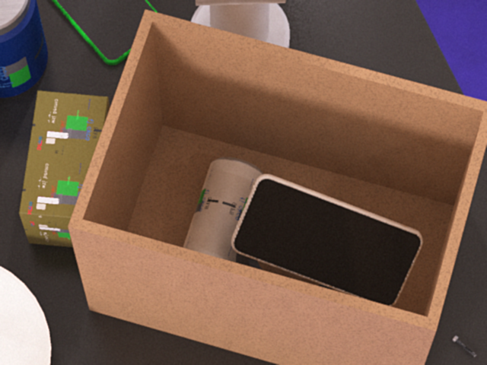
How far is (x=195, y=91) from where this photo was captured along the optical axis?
1.590 meters

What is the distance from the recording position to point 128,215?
64.25 inches

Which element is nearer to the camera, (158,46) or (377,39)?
(158,46)

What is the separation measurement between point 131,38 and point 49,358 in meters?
0.333

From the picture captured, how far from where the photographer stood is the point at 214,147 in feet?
5.504

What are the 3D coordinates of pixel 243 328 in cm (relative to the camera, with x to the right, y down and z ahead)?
(0.0, 12.4, 153.2)

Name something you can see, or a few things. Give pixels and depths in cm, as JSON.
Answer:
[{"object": "phone", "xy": [326, 240], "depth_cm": 152.9}]

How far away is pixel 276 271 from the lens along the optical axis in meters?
1.633

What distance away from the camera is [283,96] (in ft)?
5.068

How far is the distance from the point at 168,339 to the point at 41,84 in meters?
0.281

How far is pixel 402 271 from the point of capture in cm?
153.8

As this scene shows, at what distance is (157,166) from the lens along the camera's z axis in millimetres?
1670

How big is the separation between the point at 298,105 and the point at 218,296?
7.56 inches

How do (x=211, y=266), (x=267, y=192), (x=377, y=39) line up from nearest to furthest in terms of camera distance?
1. (x=211, y=266)
2. (x=267, y=192)
3. (x=377, y=39)

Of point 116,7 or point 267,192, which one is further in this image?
point 116,7

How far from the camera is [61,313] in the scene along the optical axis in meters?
1.621

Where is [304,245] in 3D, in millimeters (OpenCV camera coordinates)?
(52, 54, 1530)

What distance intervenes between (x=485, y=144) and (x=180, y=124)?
1.116 ft
